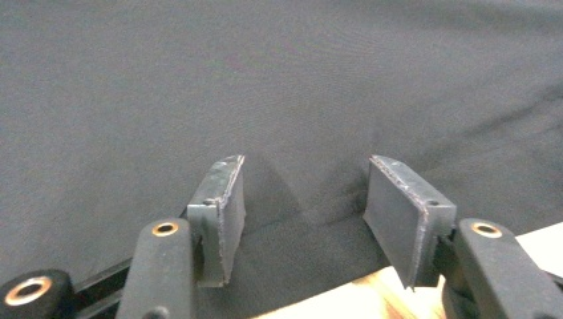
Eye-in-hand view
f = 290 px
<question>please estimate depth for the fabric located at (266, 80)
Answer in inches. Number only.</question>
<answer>6.5</answer>
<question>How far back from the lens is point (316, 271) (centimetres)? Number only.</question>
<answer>9.3</answer>
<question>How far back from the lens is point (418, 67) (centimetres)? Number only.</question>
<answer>16.8</answer>
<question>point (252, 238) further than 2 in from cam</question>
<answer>Yes</answer>
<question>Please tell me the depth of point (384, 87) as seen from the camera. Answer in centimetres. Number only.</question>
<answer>16.1</answer>
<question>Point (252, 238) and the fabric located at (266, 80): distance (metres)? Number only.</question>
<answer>0.096</answer>
